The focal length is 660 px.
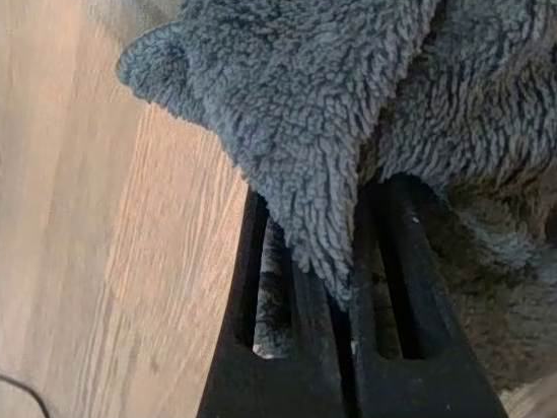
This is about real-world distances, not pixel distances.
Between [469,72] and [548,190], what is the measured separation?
0.04 metres

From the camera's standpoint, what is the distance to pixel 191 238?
1.567 feet

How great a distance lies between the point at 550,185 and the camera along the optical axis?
146 mm

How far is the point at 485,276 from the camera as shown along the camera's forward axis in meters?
0.16

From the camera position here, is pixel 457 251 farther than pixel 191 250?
No

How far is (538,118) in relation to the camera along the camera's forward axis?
0.14 metres

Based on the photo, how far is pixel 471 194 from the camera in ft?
0.47

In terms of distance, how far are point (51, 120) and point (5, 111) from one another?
15.0 centimetres

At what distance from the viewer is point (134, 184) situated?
53.6 cm

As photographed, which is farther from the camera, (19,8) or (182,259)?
(19,8)

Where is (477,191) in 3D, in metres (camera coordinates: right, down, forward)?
(0.043, -0.004, 0.143)

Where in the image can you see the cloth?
(429, 13)

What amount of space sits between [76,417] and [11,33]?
0.44 metres

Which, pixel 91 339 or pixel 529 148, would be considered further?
pixel 91 339

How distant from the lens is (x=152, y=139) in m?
0.51

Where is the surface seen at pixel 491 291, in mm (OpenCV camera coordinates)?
(51, 20, 158)

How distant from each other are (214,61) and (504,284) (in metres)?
0.09

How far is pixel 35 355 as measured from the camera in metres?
0.79
